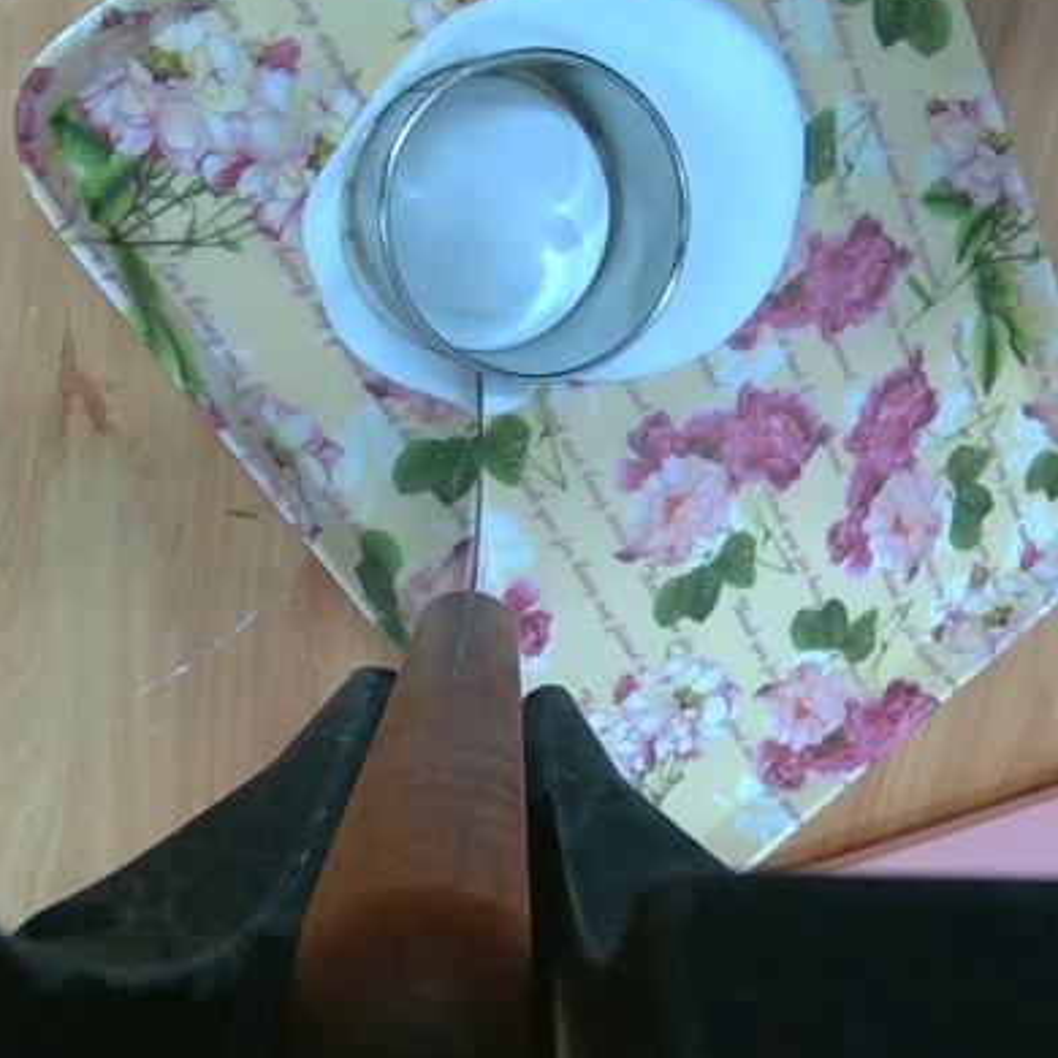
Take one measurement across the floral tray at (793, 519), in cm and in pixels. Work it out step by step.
Physical span ≈ 21.6 cm
Edge pixels: (305, 533), (956, 0)
Apparent span = √((956 − 305)² + (533 − 0)²) = 841 px
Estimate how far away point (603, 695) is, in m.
0.337
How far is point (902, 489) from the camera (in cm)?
35.6
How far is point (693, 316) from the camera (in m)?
0.302
